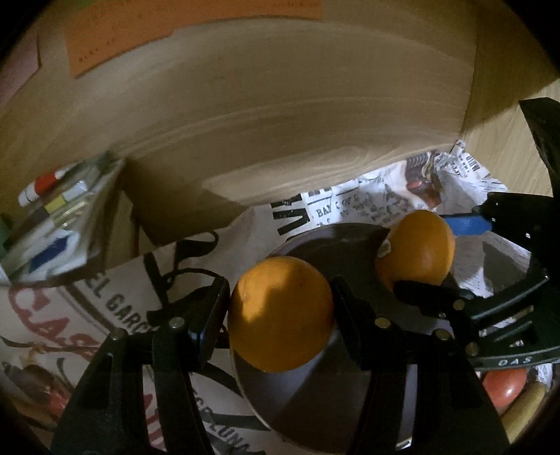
1. Tell me the distance from the viewpoint to the wooden back wall seen at x=280, y=122. (in centimetres) Number only.
18
2. How much depth separates the surface at x=123, y=85 from the surface at x=448, y=189? (in centimetres) Number only.
17
3. depth of the surface at x=416, y=128
(in centimetres) Number only.
23
4. How far from the camera would you say the surface at x=336, y=395 is? (in centimetres) Number only.
11
5. How much more remote from the camera is the surface at x=326, y=115 than the dark plate seen at x=315, y=402? (in centimetres) Number only.
8
6. Say the depth of the surface at x=178, y=265. (in centimetres) Number only.
13
7. Estimate the real-world distance between the surface at x=336, y=395 and the wooden back wall seen at x=280, y=122. (in centimetres) Number only.
22
8. Checking: how far is the surface at x=151, y=242 from my camera right now? (in centimetres) Number only.
20
